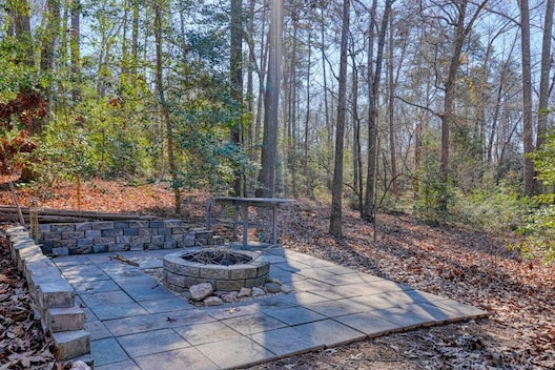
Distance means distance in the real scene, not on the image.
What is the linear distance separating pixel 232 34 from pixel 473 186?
35.4 feet

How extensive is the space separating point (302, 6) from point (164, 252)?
7.39 meters

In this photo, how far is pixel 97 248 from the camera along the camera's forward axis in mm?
5971

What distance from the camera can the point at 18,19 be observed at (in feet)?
28.6

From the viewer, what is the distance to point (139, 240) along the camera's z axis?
6.33 m

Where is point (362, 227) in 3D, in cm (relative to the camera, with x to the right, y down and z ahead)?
(201, 102, 1029)

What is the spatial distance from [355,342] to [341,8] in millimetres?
9969

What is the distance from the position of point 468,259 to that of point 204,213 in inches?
216

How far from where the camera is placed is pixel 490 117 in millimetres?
21039

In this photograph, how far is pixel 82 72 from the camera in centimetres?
844

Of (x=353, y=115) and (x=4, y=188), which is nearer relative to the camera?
(x=4, y=188)

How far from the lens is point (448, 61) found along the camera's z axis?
15.5 metres

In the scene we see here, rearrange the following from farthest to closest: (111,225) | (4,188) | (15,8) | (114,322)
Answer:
1. (4,188)
2. (15,8)
3. (111,225)
4. (114,322)

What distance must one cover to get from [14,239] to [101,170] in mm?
3229

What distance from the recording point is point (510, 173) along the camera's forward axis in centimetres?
1628

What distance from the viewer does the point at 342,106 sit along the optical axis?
858 cm

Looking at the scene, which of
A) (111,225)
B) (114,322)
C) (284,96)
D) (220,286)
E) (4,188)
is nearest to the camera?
(114,322)

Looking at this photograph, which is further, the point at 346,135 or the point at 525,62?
the point at 346,135

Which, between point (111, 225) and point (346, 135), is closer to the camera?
point (111, 225)

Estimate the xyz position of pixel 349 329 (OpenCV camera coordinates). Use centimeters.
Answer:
(57, 116, 344)

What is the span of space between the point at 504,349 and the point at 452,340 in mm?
365

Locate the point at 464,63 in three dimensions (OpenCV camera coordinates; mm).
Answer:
(7648, -4987, 17913)

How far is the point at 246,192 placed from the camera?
11467 millimetres
